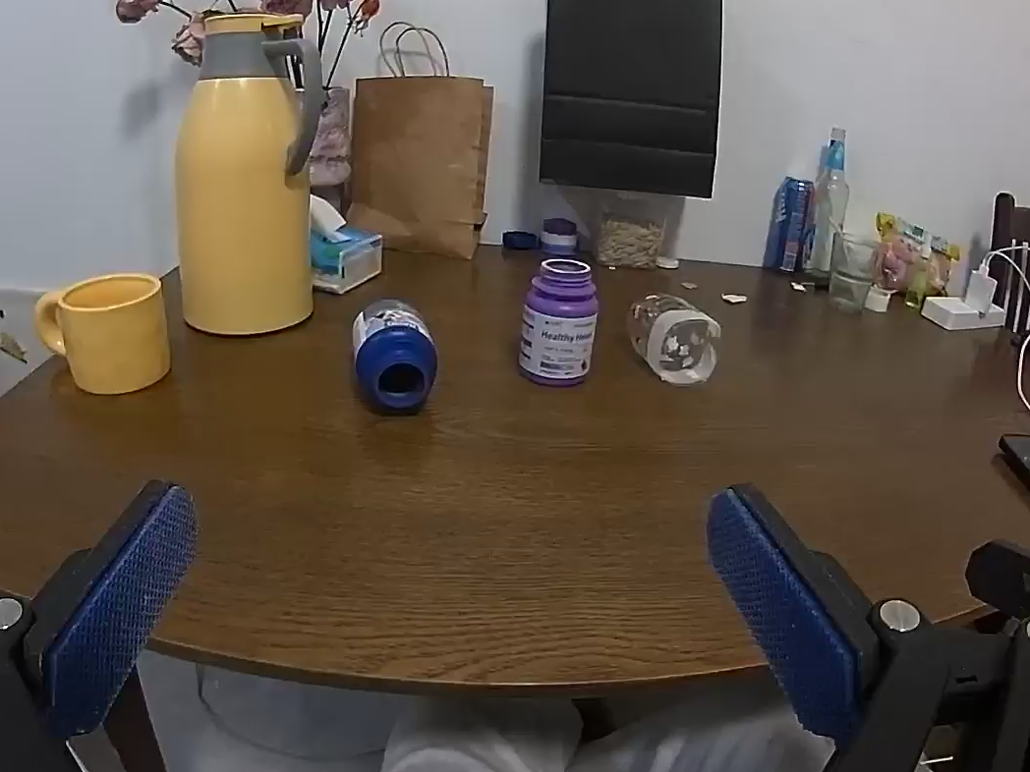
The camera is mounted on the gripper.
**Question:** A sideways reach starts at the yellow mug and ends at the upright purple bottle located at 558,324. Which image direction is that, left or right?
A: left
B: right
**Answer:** B: right

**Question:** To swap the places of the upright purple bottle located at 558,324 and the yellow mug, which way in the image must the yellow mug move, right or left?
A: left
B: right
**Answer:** B: right

